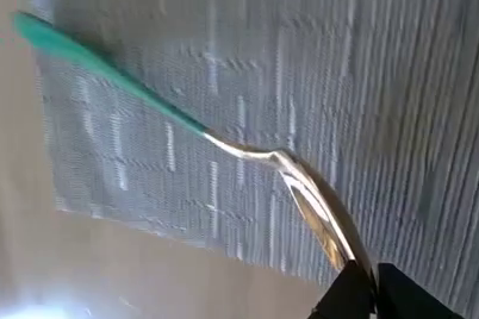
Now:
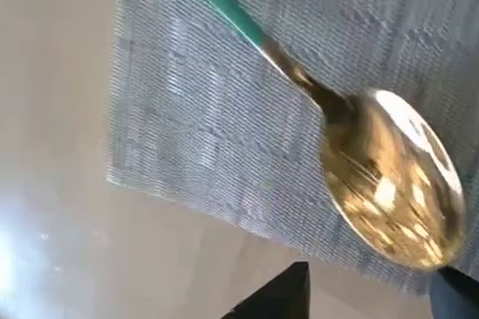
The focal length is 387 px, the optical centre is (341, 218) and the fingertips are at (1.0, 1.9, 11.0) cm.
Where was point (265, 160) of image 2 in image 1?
[159, 177]
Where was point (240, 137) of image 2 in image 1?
[139, 162]
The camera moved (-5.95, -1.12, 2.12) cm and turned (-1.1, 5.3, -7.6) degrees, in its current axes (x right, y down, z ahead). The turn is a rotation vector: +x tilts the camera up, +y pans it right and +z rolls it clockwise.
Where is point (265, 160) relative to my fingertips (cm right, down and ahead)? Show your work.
In image 1: (159, 177)
Lens distortion: small
Without the rotation = (159, 177) rotated by (1.1, -5.3, 7.6) degrees = (121, 140)
Disparity in x = 121 - 265 = -144 px
Pixels from centre = 121 - 341 = -220 px
Depth = (focal length × move right - pixels from centre × move ahead) / disparity = (387 × (-5.95) - (-220) × 2.12) / (-144) = (-2302.65 - (-466.4)) / (-144) = -1836.25 / (-144) = 12.8 cm
Right of the camera = (x - centre x) × depth / focal length = (265 - 341) × 12.8 / 387 = -2.5 cm
Down from the camera = (y - centre y) × depth / focal length = (160 - 218) × 12.8 / 387 = -1.9 cm
Offset = (right, down, depth) - fingertips = (-2.5, -1.9, 12.8) - (1.0, 1.9, 11.0) = (-3.5, -3.8, 1.8) cm
Between the fingers? no
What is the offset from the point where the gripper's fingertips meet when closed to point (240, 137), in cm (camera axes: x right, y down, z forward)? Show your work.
In image 1: (139, 162)
Lens distortion: small
Without the rotation = (139, 162) rotated by (1.1, -5.3, 7.6) degrees = (101, 121)
Disparity in x = 101 - 240 = -139 px
Pixels from centre = 101 - 341 = -240 px
Depth = (focal length × move right - pixels from centre × move ahead) / disparity = (387 × (-5.95) - (-240) × 2.12) / (-139) = (-2302.65 - (-508.8)) / (-139) = -1793.85 / (-139) = 12.9 cm
Right of the camera = (x - centre x) × depth / focal length = (240 - 341) × 12.9 / 387 = -3.4 cm
Down from the camera = (y - centre y) × depth / focal length = (137 - 218) × 12.9 / 387 = -2.7 cm
Offset = (right, down, depth) - fingertips = (-3.4, -2.7, 12.9) - (1.0, 1.9, 11.0) = (-4.4, -4.6, 1.9) cm
Between the fingers? no
